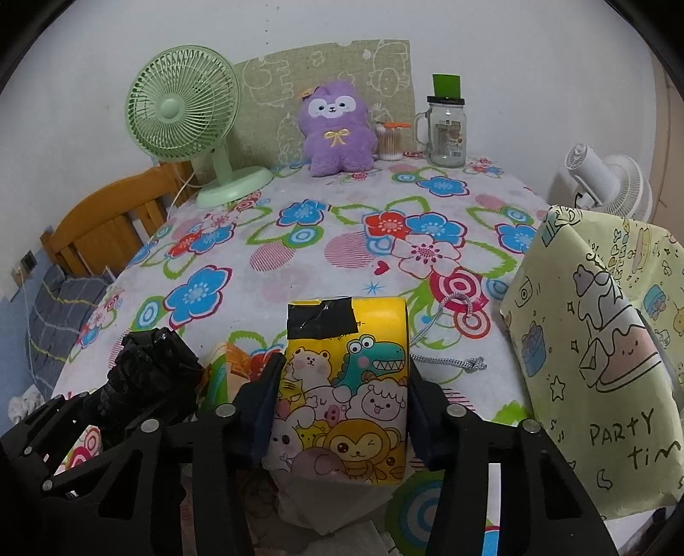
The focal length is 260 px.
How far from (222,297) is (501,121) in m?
0.717

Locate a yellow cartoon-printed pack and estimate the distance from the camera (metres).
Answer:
(346, 394), 0.091 metres

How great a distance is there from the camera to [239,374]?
0.134 meters

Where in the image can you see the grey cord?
[449,359]

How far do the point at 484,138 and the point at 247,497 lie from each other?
76.9cm

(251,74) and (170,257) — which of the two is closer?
(170,257)

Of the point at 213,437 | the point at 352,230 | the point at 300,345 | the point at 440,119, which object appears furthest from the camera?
the point at 440,119

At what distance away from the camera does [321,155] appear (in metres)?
0.437

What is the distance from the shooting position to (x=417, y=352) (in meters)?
0.174

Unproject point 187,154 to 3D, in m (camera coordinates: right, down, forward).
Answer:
(-0.267, -0.242, 0.356)

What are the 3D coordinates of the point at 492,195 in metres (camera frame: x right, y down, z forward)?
(0.237, -0.152, 0.339)

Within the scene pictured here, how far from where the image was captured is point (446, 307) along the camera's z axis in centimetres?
19.9

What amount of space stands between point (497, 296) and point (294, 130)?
556mm

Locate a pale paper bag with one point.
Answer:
(599, 364)

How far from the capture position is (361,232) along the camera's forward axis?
0.967 ft

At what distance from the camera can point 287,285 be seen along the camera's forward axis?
0.801 ft

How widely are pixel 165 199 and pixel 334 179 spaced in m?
0.517

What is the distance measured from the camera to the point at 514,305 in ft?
0.490

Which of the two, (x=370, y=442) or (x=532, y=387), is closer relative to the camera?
(x=370, y=442)

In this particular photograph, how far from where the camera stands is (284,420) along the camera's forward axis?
90 mm
